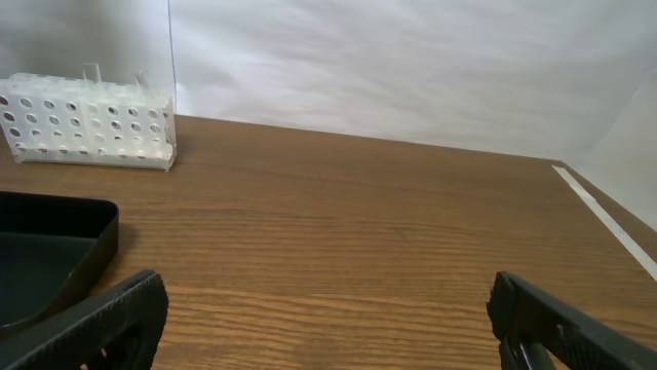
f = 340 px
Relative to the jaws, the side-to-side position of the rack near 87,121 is 12 in to the left.
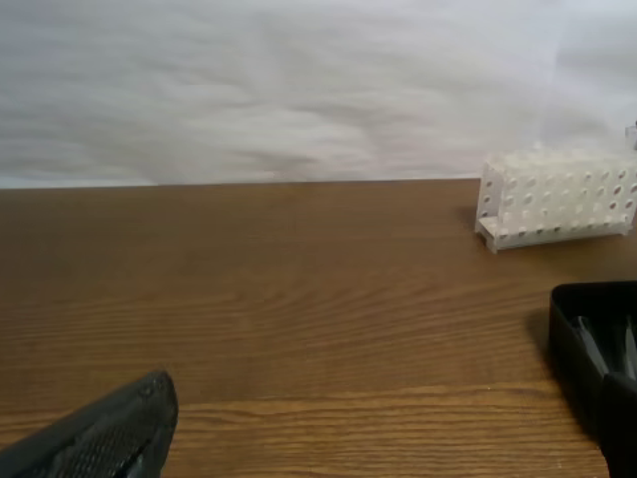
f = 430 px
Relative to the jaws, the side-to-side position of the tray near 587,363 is 5 in to the right.
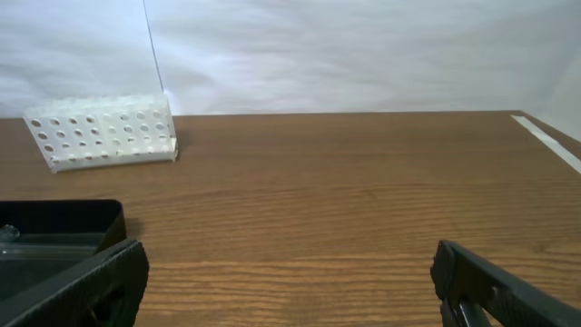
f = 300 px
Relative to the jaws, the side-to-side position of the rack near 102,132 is 11 in to the left.
